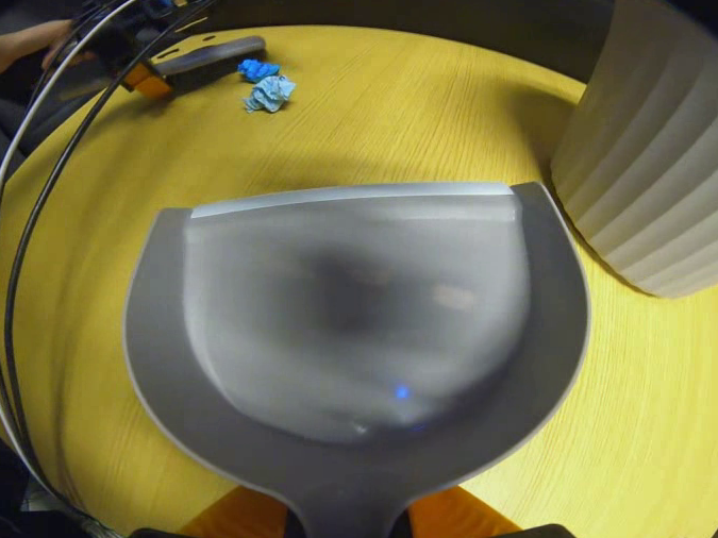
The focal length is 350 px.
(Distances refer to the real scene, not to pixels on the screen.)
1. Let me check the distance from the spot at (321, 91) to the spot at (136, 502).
about 41 centimetres
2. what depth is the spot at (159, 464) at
about 15 centimetres
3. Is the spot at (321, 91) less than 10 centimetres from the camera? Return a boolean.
false
